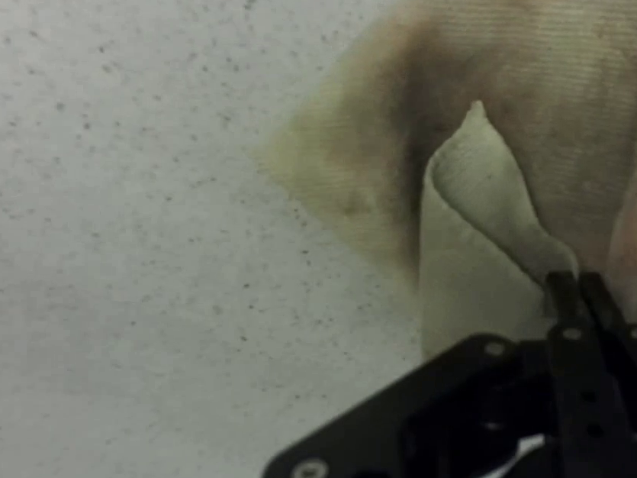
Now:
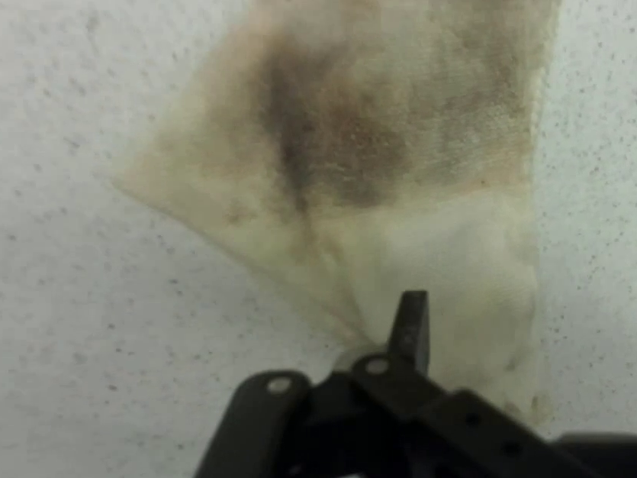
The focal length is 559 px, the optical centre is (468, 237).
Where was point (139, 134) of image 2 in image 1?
[284, 114]
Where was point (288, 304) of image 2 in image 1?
[405, 285]
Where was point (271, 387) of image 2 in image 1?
on the gripper
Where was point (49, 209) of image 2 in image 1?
[200, 176]
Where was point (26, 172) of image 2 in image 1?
[183, 142]
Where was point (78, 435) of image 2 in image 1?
[213, 373]
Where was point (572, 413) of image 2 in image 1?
out of view
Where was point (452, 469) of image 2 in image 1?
on the gripper
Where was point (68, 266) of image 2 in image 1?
[213, 228]
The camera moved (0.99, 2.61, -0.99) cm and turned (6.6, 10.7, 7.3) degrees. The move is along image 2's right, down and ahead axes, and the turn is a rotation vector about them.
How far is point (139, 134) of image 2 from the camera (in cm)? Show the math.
Same point in image 1: (284, 114)
Lens distortion: small
Without the rotation = (284, 114) rotated by (-6.6, -10.7, -7.3) degrees = (152, 205)
Disparity in y = 205 - 134 = 71 px
Pixels from centre = 205 - 237 = -32 px
Depth = (focal length * move down - pixels from centre * move ahead) / disparity = (559 * 2.61 - (-32) * (-0.99)) / 71 = (1458.99 - 31.68) / 71 = 1427.31 / 71 = 20.1 cm
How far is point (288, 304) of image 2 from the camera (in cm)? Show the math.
Same point in image 1: (405, 285)
Lens distortion: small
Without the rotation = (405, 285) rotated by (-6.6, -10.7, -7.3) degrees = (305, 369)
Disparity in y = 369 - 304 = 65 px
Pixels from centre = 369 - 237 = 132 px
Depth = (focal length * move down - pixels from centre * move ahead) / disparity = (559 * 2.61 - 132 * (-0.99)) / 65 = (1458.99 - (-130.68)) / 65 = 1589.67 / 65 = 24.5 cm
